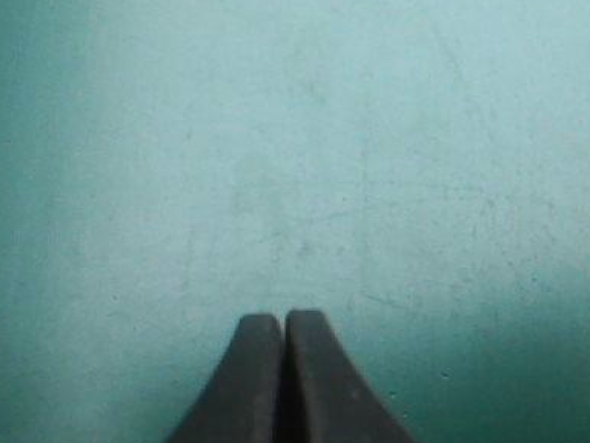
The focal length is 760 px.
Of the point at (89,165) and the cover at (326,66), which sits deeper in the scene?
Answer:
cover at (326,66)
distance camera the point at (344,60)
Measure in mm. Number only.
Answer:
377
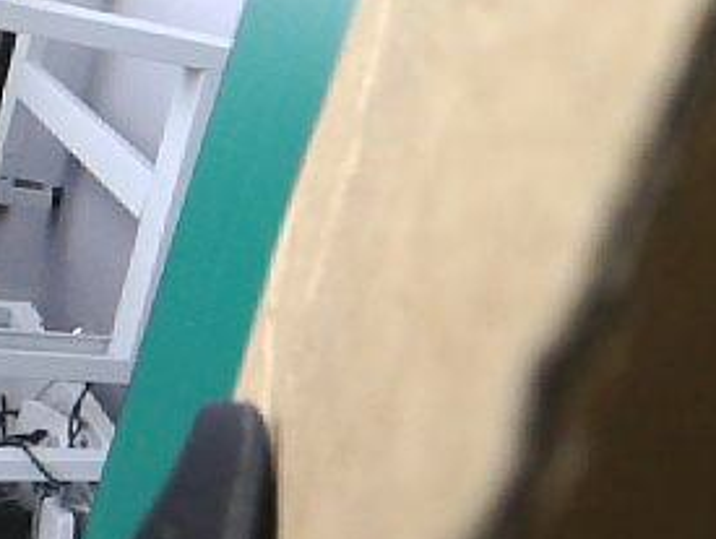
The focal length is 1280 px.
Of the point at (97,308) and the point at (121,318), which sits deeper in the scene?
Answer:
point at (97,308)
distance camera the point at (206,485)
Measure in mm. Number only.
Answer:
100
